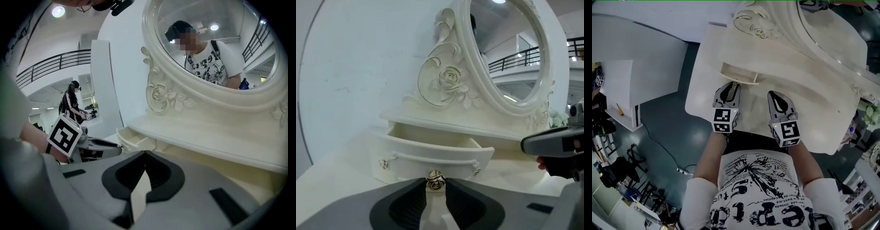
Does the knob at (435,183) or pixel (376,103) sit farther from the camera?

pixel (376,103)

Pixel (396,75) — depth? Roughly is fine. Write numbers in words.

two hundred eighty-seven millimetres

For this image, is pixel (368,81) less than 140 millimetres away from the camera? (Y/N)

N

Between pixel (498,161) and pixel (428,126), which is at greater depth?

pixel (498,161)

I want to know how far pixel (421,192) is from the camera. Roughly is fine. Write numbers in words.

seventy-two millimetres

